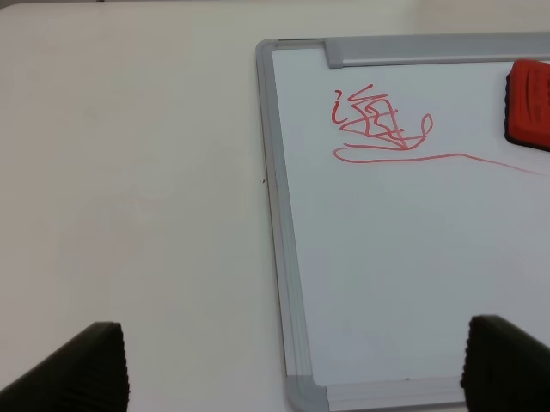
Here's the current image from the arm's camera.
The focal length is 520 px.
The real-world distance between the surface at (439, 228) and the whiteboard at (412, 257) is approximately 4cm.
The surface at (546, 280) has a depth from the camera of 41cm.
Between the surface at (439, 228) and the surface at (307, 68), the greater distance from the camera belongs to the surface at (307, 68).
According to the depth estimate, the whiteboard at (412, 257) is 42cm from the camera.
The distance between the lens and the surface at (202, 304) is 39cm.
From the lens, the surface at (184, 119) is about 52cm away.
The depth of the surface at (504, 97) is 54cm.
